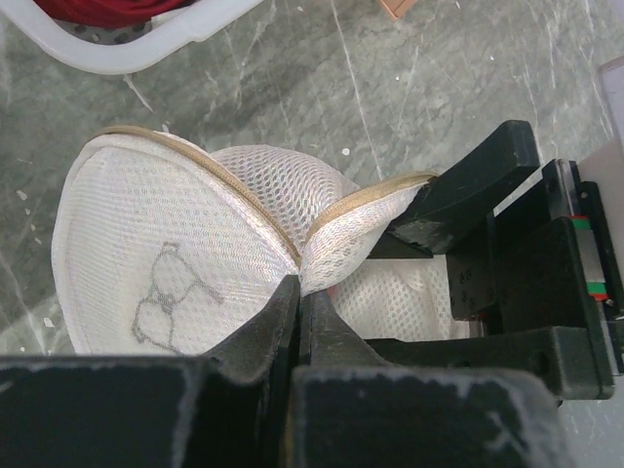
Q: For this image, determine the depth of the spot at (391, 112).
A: ~39.0 cm
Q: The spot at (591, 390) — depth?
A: ~12.3 cm
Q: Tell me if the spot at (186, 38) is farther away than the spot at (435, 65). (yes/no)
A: no
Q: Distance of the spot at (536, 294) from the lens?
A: ~15.5 cm
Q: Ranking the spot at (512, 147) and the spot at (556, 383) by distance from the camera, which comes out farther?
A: the spot at (512, 147)
